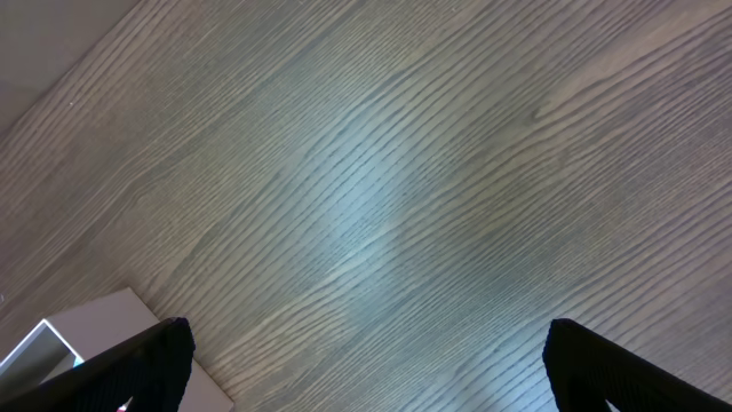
**Question:** The point at column 494, row 72: more than 50 centimetres from the lens or not?
1. No
2. Yes
**Answer:** 1.

**Question:** what is distance of the point at column 318, row 50 to the camera
1. 66.6 centimetres
2. 111.5 centimetres
3. 23.7 centimetres
4. 39.7 centimetres
**Answer:** 4.

**Question:** I want the depth gap: how far behind the point at column 590, row 203 is the point at column 74, row 133?
1. 7.1 centimetres
2. 3.7 centimetres
**Answer:** 1.

